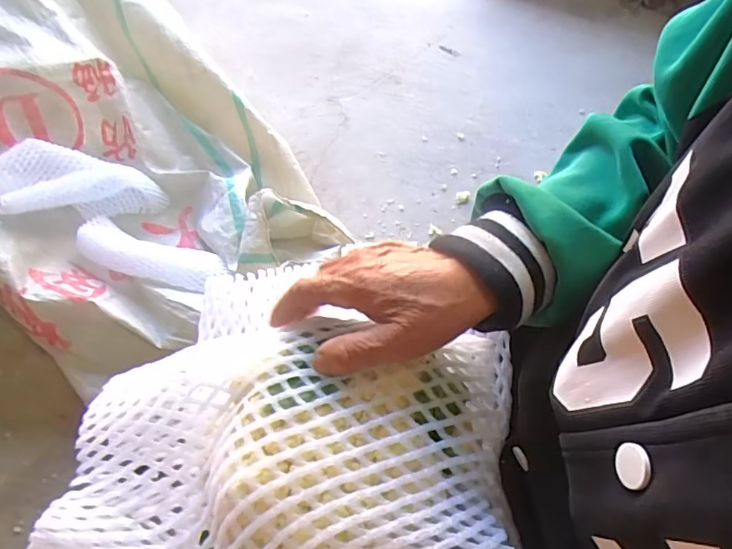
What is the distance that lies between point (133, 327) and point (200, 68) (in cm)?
51.4

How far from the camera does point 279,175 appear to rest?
1.021 metres

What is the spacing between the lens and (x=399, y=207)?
1.037 meters

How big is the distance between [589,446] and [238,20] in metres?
1.490

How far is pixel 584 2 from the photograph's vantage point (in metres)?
1.328

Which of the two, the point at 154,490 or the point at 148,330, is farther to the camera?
the point at 148,330

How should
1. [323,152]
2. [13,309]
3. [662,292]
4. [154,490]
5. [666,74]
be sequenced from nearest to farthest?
[662,292] < [666,74] < [154,490] < [13,309] < [323,152]

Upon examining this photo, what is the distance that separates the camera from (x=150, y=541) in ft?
0.951

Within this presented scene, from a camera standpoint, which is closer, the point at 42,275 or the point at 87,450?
the point at 87,450

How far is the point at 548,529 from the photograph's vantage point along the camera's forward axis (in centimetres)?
30.3

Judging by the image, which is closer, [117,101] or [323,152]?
[117,101]

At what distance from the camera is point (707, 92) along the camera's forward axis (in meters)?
0.230

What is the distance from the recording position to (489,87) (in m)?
1.177

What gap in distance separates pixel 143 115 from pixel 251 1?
0.652 meters

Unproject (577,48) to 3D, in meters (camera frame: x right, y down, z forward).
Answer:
(0.531, -0.568, 1.238)

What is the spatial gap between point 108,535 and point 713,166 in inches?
13.75

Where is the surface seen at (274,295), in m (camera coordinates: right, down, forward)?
(-0.074, 0.017, 0.414)

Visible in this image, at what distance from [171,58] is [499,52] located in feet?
2.517

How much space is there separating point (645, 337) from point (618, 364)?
0.056ft

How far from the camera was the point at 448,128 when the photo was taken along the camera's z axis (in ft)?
3.709

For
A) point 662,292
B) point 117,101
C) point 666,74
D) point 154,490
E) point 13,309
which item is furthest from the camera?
point 117,101

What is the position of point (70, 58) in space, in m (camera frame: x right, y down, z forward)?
(-0.526, -0.386, 0.906)

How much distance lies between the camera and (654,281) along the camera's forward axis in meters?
0.198
